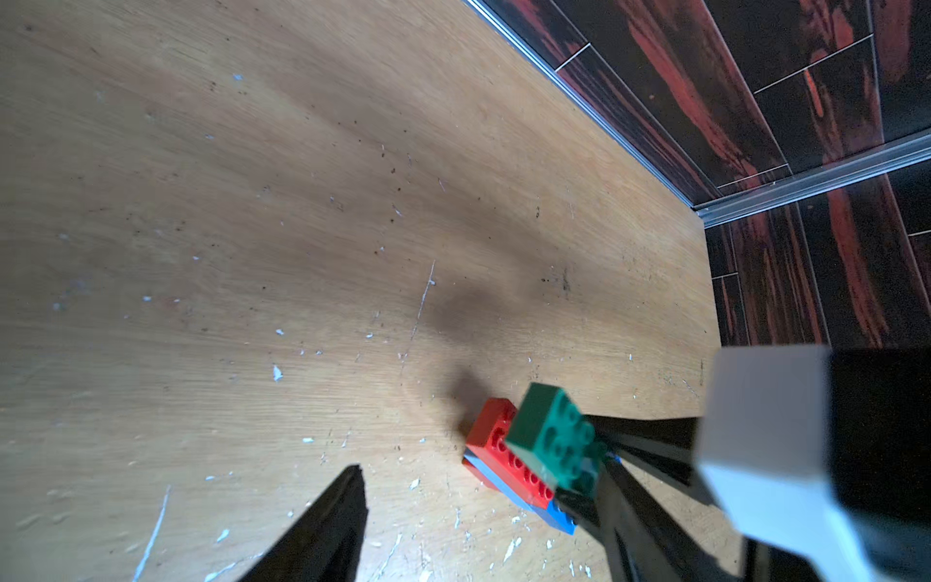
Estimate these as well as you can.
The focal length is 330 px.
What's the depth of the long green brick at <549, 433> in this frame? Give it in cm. about 15.1 centimetres
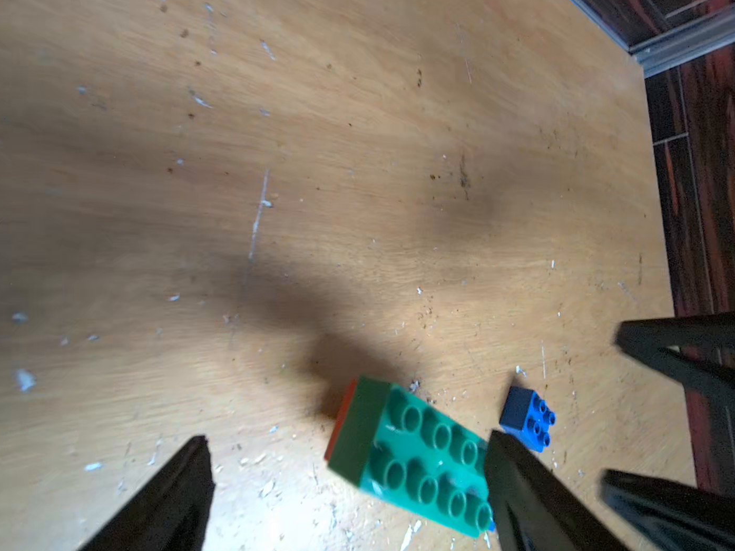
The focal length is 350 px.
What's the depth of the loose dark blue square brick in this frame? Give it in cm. about 26.7 centimetres
